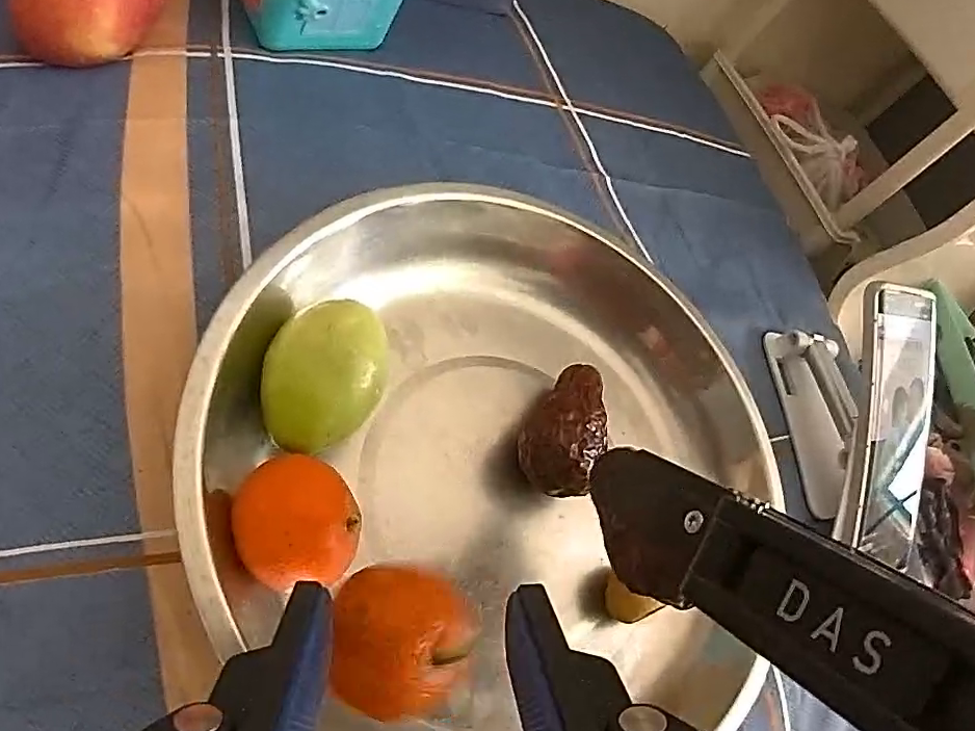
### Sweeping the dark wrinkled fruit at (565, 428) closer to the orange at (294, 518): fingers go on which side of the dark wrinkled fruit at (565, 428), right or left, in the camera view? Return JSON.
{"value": "right"}

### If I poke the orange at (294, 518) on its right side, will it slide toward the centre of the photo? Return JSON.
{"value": "no"}

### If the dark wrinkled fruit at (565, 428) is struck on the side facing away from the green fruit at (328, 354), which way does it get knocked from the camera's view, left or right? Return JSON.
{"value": "left"}

